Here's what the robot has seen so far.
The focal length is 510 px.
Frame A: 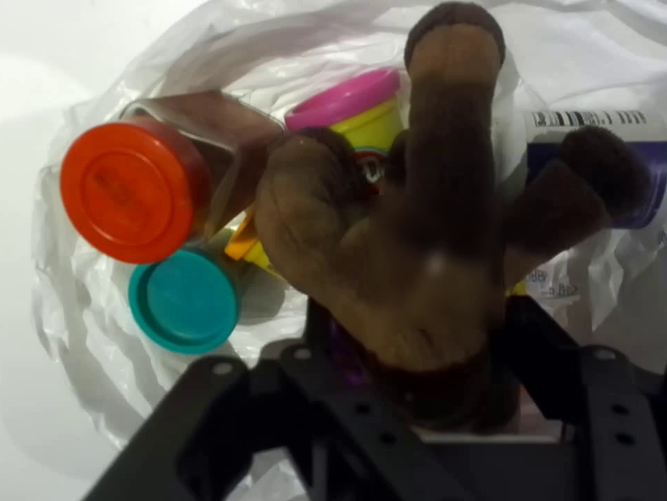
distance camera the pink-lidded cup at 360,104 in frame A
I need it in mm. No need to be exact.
194 mm.

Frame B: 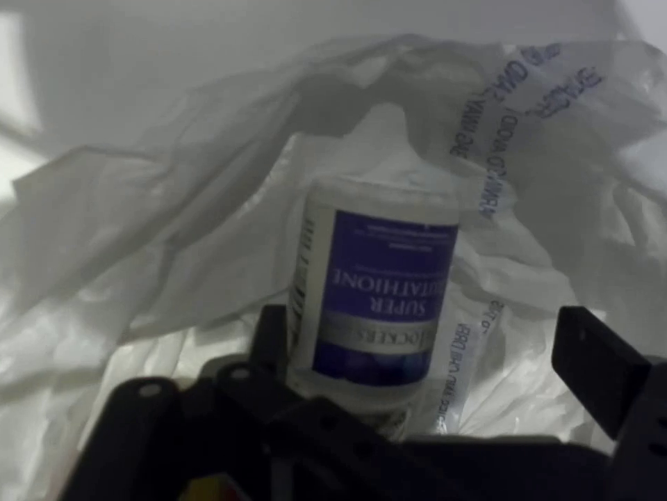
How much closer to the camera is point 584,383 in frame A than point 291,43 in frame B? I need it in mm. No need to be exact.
64 mm.

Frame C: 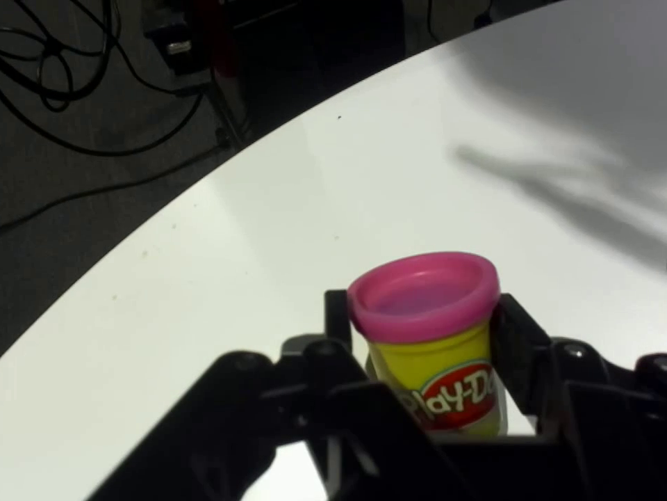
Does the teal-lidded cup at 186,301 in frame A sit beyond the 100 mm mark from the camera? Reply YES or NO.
YES.

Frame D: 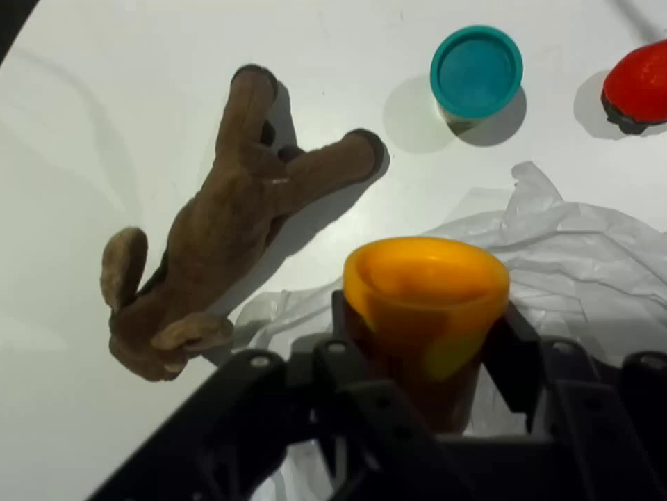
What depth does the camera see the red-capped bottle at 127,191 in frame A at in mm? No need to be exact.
152 mm.

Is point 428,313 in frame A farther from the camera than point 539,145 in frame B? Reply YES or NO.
NO.

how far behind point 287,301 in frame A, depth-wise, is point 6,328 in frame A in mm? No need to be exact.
44 mm.

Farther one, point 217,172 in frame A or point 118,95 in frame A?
Point 118,95 in frame A.

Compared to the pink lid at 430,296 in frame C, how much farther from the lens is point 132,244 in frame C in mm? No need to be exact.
90 mm.

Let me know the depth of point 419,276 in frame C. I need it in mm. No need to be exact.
168 mm.

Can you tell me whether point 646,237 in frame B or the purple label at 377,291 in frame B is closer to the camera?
The purple label at 377,291 in frame B.

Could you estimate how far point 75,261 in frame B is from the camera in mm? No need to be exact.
113 mm.

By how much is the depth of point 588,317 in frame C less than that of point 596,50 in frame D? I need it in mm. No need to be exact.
130 mm.

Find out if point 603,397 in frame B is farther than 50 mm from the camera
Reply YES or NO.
YES.

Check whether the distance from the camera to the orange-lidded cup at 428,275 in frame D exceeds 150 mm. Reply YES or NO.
YES.

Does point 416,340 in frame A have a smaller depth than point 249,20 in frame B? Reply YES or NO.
YES.

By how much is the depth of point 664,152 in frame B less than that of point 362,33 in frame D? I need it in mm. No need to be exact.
210 mm.

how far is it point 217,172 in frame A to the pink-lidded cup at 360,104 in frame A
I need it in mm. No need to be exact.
62 mm.

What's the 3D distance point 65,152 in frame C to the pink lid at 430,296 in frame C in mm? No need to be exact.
1339 mm.

